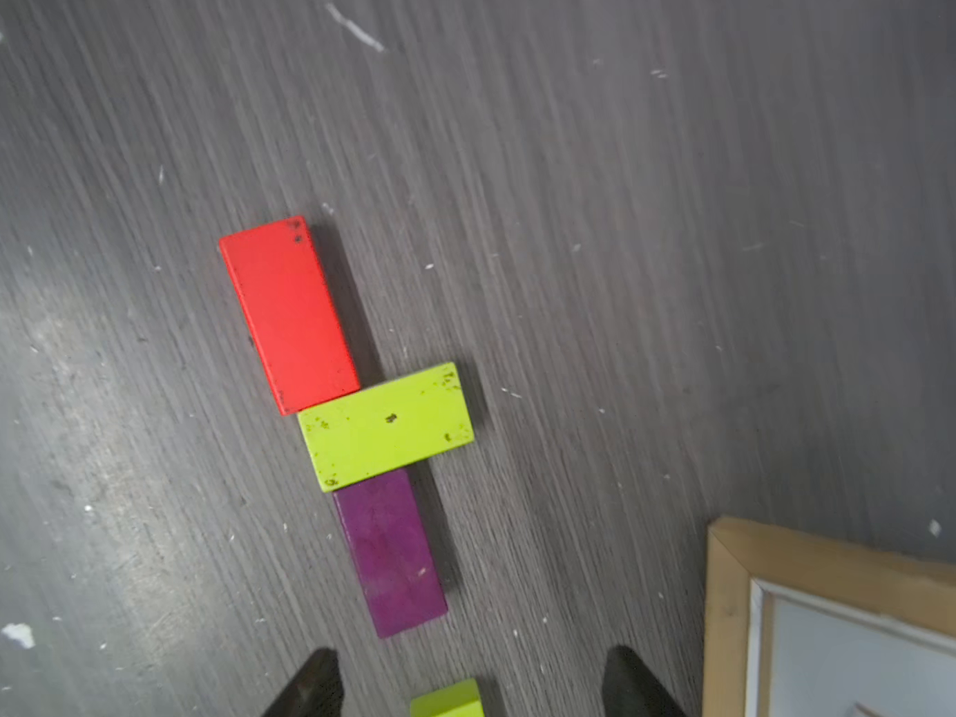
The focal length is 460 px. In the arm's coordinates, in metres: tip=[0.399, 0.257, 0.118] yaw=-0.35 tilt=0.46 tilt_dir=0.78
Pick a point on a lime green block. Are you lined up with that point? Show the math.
Lime green block: at (396, 423)
Spot straight below the gripper: (432, 522)
Error right in the image: about -0.016 m
Error up in the image: about 0.040 m
Image right, in the arm's axes = (cos(yaw), sin(yaw)) = (cos(-0.35), sin(-0.35)) = (0.939, -0.343)
Image up, in the arm's axes = (-sin(yaw), cos(yaw)) = (0.343, 0.939)
Move = error right * image right + error up * image up = -0.016 * (0.939, -0.343) + 0.040 * (0.343, 0.939) = (-0.001, 0.043) m
Goal = tip + move = (0.399, 0.257) + (-0.001, 0.043) = (0.398, 0.300) m
Length of the move = sqrt((-0.001)^2 + 0.043^2) = 0.043 m
Lined up (within 0.02 m)? 0.043 >= 0.02, so no
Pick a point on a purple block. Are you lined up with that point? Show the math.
Purple block: at (378, 506)
Spot straight below the gripper: (432, 522)
Error right in the image: about -0.022 m
Error up in the image: about 0.010 m
Image right, in the arm's axes = (cos(yaw), sin(yaw)) = (cos(-0.35), sin(-0.35)) = (0.939, -0.343)
Image up, in the arm's axes = (-sin(yaw), cos(yaw)) = (0.343, 0.939)
Move = error right * image right + error up * image up = -0.022 * (0.939, -0.343) + 0.010 * (0.343, 0.939) = (-0.017, 0.017) m
Goal = tip + move = (0.399, 0.257) + (-0.017, 0.017) = (0.382, 0.274) m
Length of the move = sqrt((-0.017)^2 + 0.017^2) = 0.024 m
Lined up (within 0.02 m)? 0.024 >= 0.02, so no
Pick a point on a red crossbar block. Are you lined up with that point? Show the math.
Red crossbar block: at (272, 261)
Spot straight below the gripper: (432, 522)
Error right in the image: about -0.058 m
Error up in the image: about 0.093 m
Image right, in the arm's axes = (cos(yaw), sin(yaw)) = (cos(-0.35), sin(-0.35)) = (0.939, -0.343)
Image up, in the arm's axes = (-sin(yaw), cos(yaw)) = (0.343, 0.939)
Move = error right * image right + error up * image up = -0.058 * (0.939, -0.343) + 0.093 * (0.343, 0.939) = (-0.023, 0.107) m
Goal = tip + move = (0.399, 0.257) + (-0.023, 0.107) = (0.376, 0.364) m
Length of the move = sqrt((-0.023)^2 + 0.107^2) = 0.109 m
Lined up (within 0.02 m)? 0.109 >= 0.02, so no
